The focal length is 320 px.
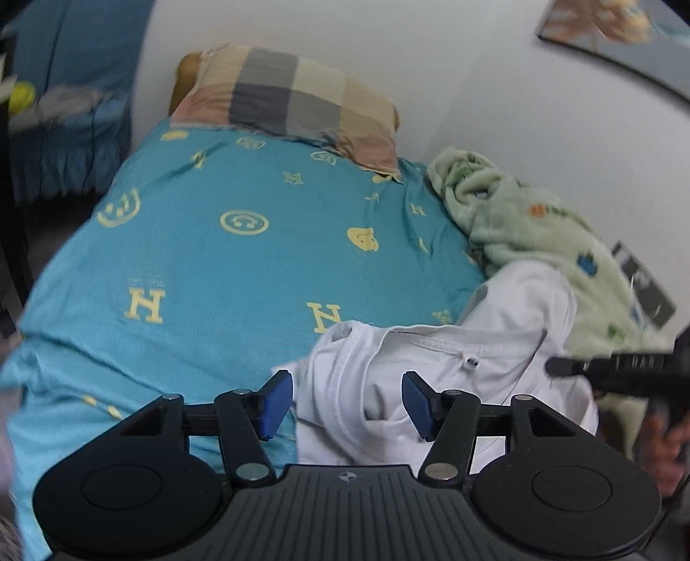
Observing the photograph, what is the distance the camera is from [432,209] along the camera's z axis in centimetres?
85.4

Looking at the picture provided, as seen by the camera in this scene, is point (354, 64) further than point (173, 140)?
Yes

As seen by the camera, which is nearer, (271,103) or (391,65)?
(271,103)

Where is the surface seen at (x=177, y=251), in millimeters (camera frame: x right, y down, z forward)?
(-215, -63, 362)

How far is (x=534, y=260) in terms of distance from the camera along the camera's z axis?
50.6 centimetres

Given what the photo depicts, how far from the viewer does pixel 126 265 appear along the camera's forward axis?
31.3 centimetres

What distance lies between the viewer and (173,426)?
0.077m

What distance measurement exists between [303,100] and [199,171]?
1.660 feet

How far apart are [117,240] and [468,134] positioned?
133.4 cm

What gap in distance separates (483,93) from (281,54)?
0.840 metres

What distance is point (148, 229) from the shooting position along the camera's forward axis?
1.205 ft

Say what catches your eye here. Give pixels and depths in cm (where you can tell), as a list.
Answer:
- pale wall [496,108]: 102.6 cm
- checked pillow [298,99]: 82.7 cm
- pale green fleece blanket [531,225]: 56.6 cm
- turquoise sheet [207,259]: 37.3 cm
- white garment [453,358]

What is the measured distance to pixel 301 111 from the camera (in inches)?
32.74

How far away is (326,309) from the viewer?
0.392 metres

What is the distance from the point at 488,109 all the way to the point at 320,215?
1020mm

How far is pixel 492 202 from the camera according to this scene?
67.7cm

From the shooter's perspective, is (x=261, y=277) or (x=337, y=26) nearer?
(x=261, y=277)

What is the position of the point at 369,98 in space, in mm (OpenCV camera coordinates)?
(76, -717, 976)
